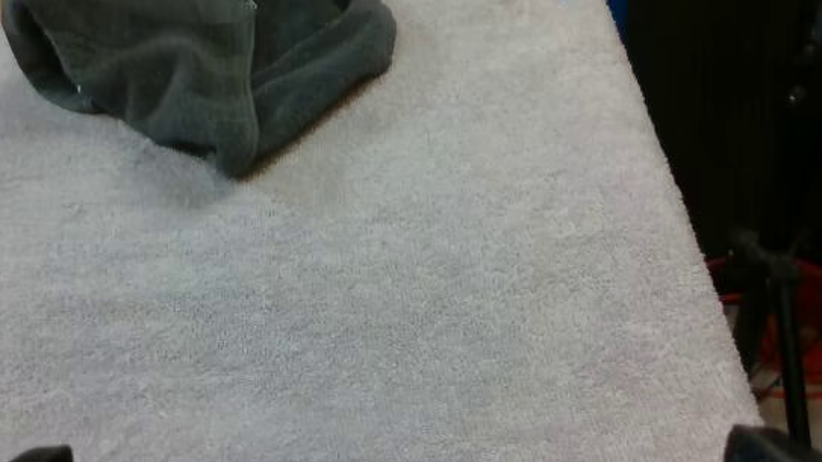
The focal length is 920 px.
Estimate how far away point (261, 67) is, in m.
0.592
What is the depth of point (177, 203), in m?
0.528
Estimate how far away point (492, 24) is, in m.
0.632
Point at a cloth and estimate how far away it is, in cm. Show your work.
Position in the image: (161, 43)
Edges: (12, 51), (382, 72)
Apparent size = √((382 - 12)² + (72 - 51)²) = 371 px
True size ≈ 23.8 cm
Depth = focal length · true size / apparent size = 920 · 23.8 / 371 = 59.0 cm
